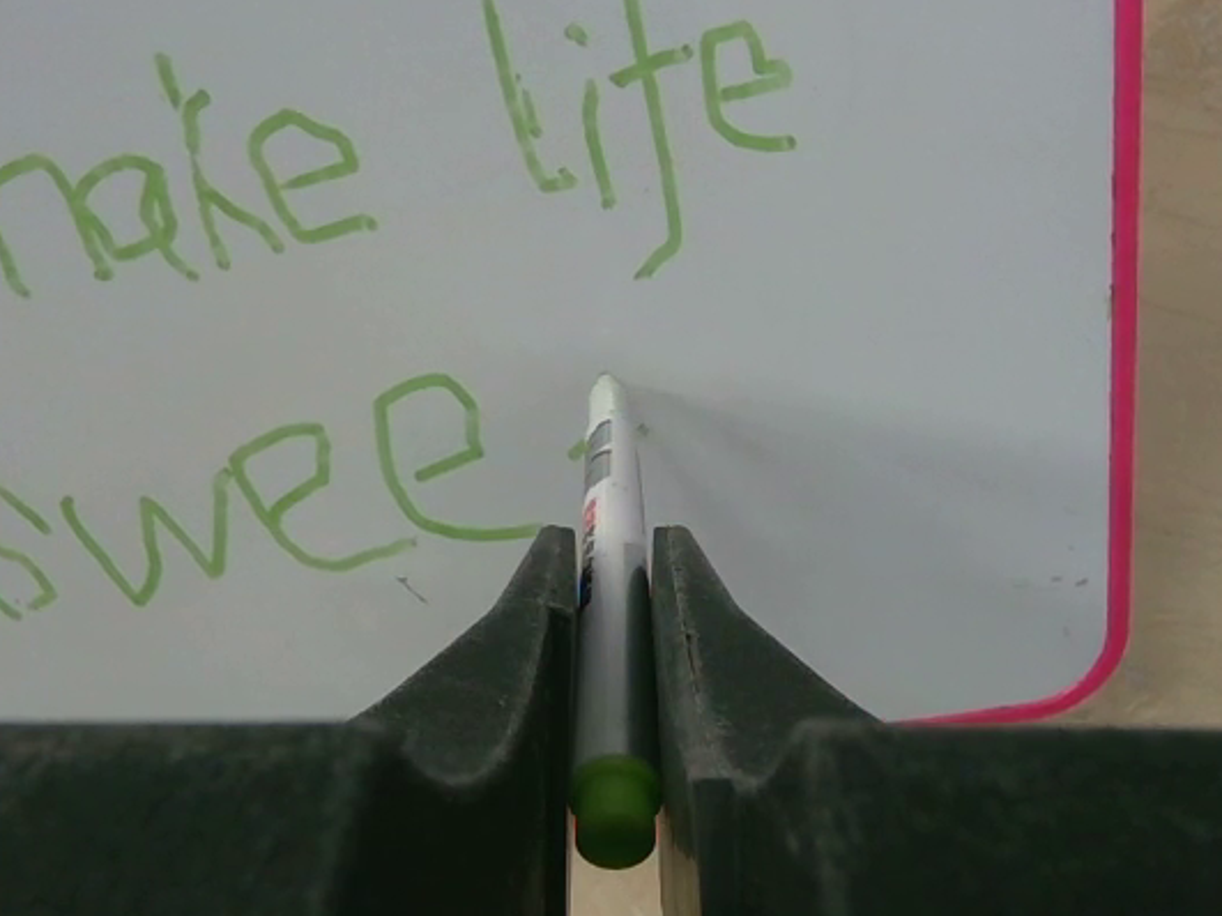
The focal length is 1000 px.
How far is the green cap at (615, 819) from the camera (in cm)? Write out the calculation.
True size ≈ 1.0 cm
Edges: (615, 758), (615, 868)
Size in pixels = 868 - 758 = 110 px
Depth = focal length × true size / size in pixels = 1000 × 1.0 / 110 = 9.1 cm
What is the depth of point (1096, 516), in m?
0.25
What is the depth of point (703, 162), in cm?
21.4
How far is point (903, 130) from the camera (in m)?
0.21
